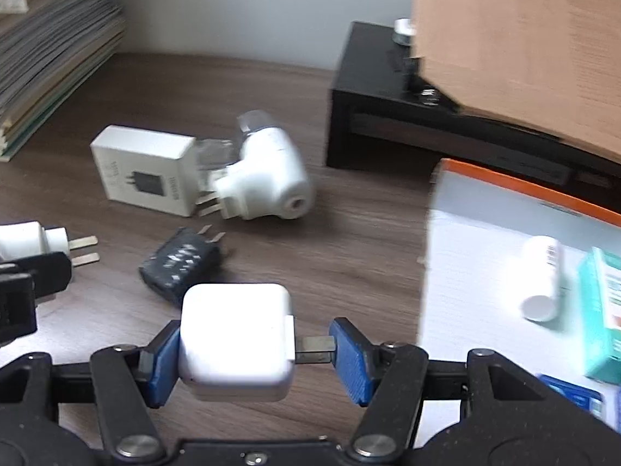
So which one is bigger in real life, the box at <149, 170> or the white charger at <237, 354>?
box
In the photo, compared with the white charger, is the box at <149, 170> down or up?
up
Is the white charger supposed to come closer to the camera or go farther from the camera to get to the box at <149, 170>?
farther
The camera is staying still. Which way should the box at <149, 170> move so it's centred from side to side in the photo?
right
